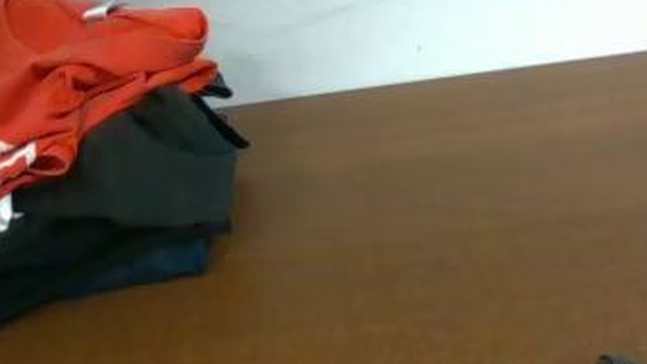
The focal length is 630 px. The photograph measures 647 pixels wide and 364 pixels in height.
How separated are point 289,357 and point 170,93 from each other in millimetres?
183

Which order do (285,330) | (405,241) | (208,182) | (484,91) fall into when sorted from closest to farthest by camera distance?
1. (285,330)
2. (208,182)
3. (405,241)
4. (484,91)

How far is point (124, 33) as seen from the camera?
0.401 m

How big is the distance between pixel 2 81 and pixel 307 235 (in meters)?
0.219

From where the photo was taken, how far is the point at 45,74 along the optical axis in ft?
1.243

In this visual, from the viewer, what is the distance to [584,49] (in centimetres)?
63.6

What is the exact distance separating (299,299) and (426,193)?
13.8 centimetres

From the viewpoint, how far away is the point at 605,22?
0.625 m

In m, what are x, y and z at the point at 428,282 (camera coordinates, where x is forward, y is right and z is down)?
(0.376, 0.062, 0.059)

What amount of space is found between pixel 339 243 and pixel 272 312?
0.244 ft

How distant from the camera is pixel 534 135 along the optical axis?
51.7cm

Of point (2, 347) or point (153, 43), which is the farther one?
point (153, 43)

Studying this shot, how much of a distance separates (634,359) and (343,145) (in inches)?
11.16

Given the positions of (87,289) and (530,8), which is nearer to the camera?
(87,289)

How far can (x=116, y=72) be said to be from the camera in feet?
1.267

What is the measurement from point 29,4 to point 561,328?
40.7 centimetres

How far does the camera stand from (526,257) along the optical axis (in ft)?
1.270

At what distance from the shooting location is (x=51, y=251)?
362 millimetres

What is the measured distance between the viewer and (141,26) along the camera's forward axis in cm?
41.1

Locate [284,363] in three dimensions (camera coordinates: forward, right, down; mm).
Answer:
(331, -21, 96)

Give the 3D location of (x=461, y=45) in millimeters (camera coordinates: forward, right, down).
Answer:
(622, 135, -135)

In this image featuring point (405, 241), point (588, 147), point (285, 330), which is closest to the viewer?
point (285, 330)

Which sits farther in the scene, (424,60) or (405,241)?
(424,60)
